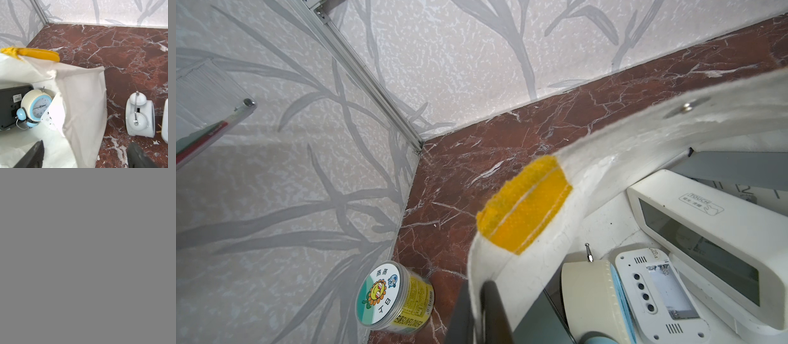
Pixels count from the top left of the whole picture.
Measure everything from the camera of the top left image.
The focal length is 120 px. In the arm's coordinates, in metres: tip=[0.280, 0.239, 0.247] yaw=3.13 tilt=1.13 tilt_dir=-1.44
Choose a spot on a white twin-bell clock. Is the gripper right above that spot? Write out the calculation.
White twin-bell clock: at (140, 119)
Spot straight below the gripper: (114, 164)
Error right in the image: about 0.068 m
Error up in the image: about 0.062 m
Image right, in the arm's axes = (cos(yaw), sin(yaw)) = (cos(3.13), sin(3.13)) = (-1.000, 0.012)
Image up, in the arm's axes = (-sin(yaw), cos(yaw)) = (-0.012, -1.000)
Move = error right * image right + error up * image up = 0.068 * (-1.000, 0.012) + 0.062 * (-0.012, -1.000) = (-0.069, -0.061) m
New position = tip + move = (0.280, 0.239) + (-0.069, -0.061) = (0.211, 0.178) m
Distance to move = sqrt((-0.069)^2 + (-0.061)^2) = 0.092 m
Lined up (within 0.02 m)? 0.092 >= 0.02, so no
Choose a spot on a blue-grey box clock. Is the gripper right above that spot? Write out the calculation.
Blue-grey box clock: at (3, 108)
Spot straight below the gripper: (114, 164)
Error right in the image: about -0.249 m
Error up in the image: about 0.106 m
Image right, in the arm's axes = (cos(yaw), sin(yaw)) = (cos(3.13), sin(3.13)) = (-1.000, 0.012)
Image up, in the arm's axes = (-sin(yaw), cos(yaw)) = (-0.012, -1.000)
Move = error right * image right + error up * image up = -0.249 * (-1.000, 0.012) + 0.106 * (-0.012, -1.000) = (0.248, -0.109) m
New position = tip + move = (0.280, 0.239) + (0.248, -0.109) = (0.528, 0.130) m
Distance to move = sqrt(0.248^2 + (-0.109)^2) = 0.271 m
Lined up (within 0.02 m)? 0.271 >= 0.02, so no
